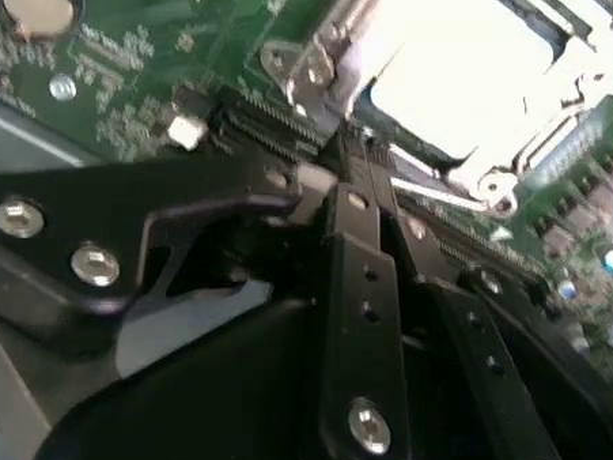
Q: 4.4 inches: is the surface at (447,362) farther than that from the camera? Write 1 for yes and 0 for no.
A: 0
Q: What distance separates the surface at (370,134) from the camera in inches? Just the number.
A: 6.8
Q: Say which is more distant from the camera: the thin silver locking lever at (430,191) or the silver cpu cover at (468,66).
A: thin silver locking lever
